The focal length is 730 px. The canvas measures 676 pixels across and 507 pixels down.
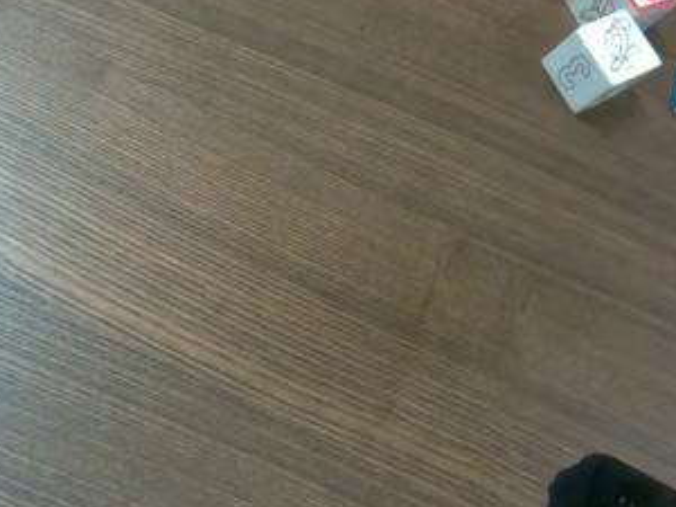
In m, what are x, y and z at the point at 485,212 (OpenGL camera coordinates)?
(0.062, 0.018, -0.328)

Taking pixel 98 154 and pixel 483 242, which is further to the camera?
pixel 483 242

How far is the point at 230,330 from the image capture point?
27.9 centimetres

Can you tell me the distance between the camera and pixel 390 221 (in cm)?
31.3

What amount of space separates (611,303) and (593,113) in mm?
90

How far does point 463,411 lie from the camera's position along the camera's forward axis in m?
0.300

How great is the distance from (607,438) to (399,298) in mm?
101

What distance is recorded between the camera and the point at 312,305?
0.957ft

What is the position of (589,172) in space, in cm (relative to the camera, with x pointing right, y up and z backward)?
(11.1, 3.7, -35.1)

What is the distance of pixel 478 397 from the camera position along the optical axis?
0.997ft

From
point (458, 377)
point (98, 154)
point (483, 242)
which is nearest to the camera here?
point (98, 154)

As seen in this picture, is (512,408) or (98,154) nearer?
(98,154)

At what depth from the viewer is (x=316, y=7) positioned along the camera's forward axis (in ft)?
1.084

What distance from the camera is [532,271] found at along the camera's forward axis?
0.327 meters

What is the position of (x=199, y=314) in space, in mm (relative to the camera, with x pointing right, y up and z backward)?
(-53, -23, -276)

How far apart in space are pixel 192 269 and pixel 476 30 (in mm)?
179

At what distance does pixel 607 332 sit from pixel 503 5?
0.159 meters

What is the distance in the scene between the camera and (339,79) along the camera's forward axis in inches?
12.76

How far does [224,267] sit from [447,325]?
3.70 inches

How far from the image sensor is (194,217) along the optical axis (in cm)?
28.6

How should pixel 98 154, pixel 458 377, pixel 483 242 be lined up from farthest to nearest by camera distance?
pixel 483 242, pixel 458 377, pixel 98 154

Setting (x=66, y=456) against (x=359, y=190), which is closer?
(x=66, y=456)

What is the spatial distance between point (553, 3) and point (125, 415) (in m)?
0.279
